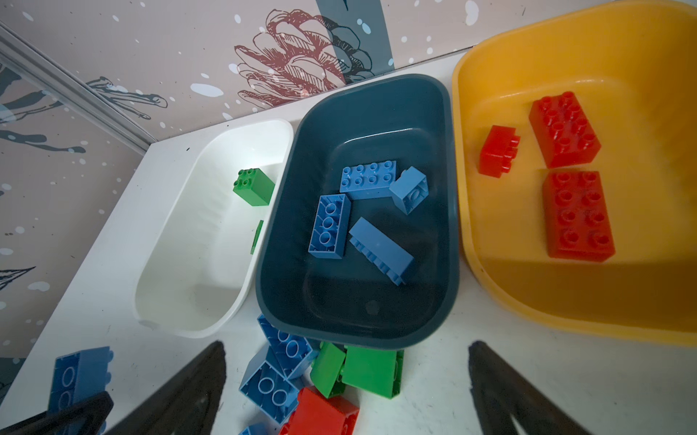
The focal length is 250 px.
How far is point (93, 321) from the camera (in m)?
0.377
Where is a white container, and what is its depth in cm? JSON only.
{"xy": [197, 277], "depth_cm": 32.5}
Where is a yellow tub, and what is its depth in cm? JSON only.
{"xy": [615, 52], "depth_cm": 21.6}
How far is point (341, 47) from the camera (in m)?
0.390
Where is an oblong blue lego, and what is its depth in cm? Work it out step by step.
Location: (366, 180)
Opposite edges: (366, 164), (370, 198)
Size in pixels = √((370 − 366)² + (198 − 164)²) = 34 px
True size ≈ 3.6 cm
Distance from the camera = focal length × true size ÷ size in pixels = 250 × 3.6 ÷ 34 = 26.5 cm
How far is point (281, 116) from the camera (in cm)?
43.2
